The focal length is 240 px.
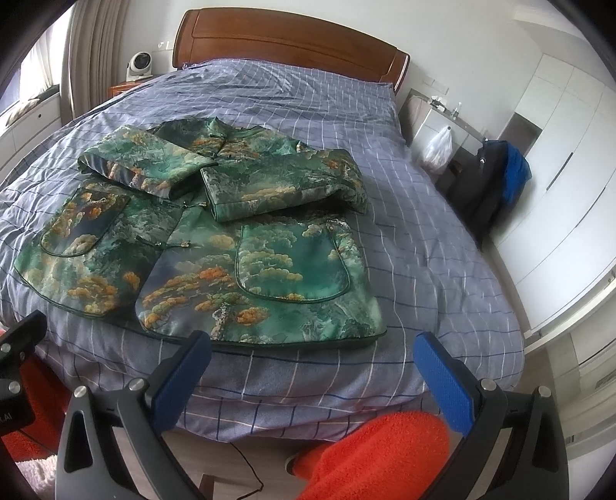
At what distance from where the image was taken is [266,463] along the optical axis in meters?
0.525

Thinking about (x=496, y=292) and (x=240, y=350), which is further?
(x=496, y=292)

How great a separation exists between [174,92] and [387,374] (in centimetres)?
125.8

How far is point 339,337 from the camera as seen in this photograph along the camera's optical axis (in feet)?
0.766

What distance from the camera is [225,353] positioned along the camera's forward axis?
8.90 inches

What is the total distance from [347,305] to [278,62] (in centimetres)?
189.5

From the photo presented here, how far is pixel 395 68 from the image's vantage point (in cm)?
135.0

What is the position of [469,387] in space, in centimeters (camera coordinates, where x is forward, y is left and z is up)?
(6.5, -5.8, -4.6)

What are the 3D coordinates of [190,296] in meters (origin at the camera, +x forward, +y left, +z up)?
(0.217, 0.124, -0.034)

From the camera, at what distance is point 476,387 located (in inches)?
2.50

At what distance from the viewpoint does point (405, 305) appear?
36.1 cm

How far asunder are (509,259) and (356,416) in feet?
7.750

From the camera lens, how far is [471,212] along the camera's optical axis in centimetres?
159.4

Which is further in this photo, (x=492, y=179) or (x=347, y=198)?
(x=492, y=179)

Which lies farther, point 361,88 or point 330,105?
point 361,88

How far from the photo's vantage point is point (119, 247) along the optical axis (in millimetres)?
226

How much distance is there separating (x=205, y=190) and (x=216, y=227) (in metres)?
0.094
